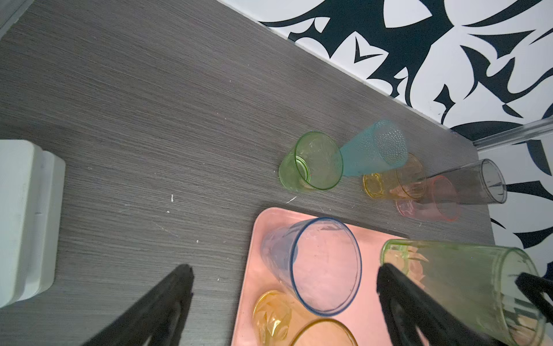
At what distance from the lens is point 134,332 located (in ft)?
0.204

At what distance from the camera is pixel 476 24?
39.8cm

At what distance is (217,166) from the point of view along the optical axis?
1.023ft

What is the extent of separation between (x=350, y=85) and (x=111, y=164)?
497mm

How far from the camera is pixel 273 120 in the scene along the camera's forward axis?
0.376 metres

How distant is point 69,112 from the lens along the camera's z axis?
0.253m

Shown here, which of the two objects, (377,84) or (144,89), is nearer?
(144,89)

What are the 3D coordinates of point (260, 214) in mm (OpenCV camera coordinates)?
(-37, 73, 309)

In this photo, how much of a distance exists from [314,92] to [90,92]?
1.252 ft

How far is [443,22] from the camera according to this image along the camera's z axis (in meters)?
0.403

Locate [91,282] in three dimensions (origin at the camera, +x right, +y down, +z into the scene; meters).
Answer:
(-0.223, 0.127, 0.223)

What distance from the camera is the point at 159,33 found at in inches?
12.87

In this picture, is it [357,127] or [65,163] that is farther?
[357,127]

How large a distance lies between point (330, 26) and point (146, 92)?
0.399m

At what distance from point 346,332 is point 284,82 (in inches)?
15.30

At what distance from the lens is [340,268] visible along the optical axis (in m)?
0.225

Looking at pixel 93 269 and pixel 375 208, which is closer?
pixel 93 269
